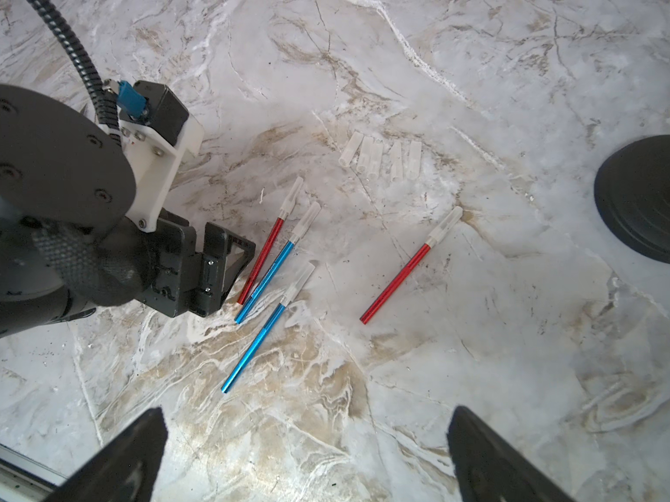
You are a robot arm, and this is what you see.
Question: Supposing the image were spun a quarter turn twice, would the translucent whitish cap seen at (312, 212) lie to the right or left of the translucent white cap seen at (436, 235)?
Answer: right

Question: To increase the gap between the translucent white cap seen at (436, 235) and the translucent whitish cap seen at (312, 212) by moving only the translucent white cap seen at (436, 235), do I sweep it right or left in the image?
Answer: right

